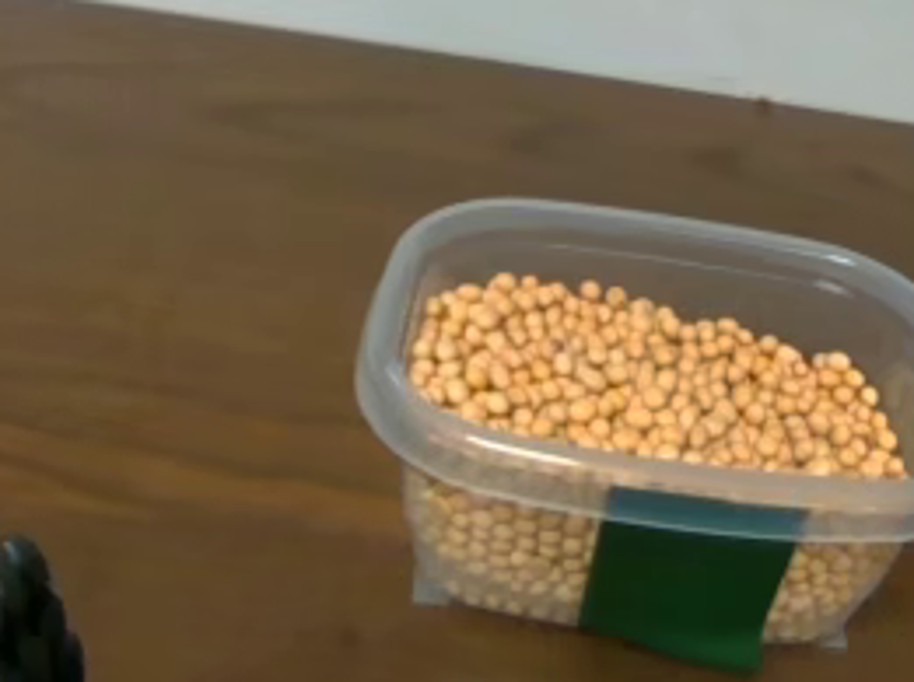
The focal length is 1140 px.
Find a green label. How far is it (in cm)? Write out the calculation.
Location: (681, 589)
Endpoints: (595, 549), (775, 594)
Size in pixels = sqrt((775 - 595)^2 + (594 - 549)^2) = 186 px
Physical size ≈ 4.6 cm
Depth = focal length * physical size / size in pixels = 1140 * 4.6 / 186 = 28.2 cm
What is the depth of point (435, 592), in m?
0.302
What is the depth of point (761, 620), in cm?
28.3
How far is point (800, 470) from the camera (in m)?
0.280
